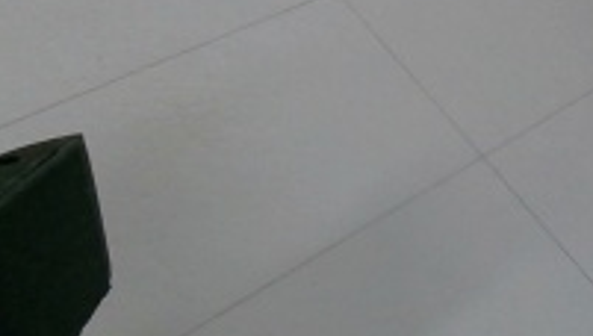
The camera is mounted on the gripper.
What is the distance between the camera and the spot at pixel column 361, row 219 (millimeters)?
210
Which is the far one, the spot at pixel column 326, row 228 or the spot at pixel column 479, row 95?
spot at pixel column 479, row 95
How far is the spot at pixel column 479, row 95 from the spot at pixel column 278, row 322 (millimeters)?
116
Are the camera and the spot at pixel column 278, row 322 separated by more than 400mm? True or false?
False.
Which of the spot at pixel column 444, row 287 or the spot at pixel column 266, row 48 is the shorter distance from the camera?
spot at pixel column 444, row 287
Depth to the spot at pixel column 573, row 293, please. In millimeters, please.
199
